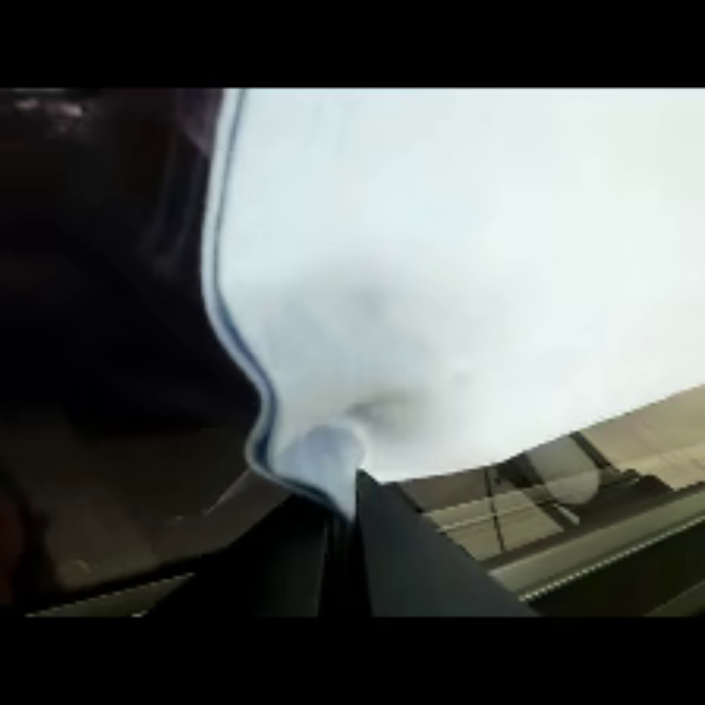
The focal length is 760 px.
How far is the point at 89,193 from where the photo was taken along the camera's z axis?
0.129 m

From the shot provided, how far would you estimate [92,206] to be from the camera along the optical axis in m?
0.131

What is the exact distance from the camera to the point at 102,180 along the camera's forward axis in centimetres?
12.9

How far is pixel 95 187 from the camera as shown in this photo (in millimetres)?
129

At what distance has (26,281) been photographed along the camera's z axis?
13.2cm
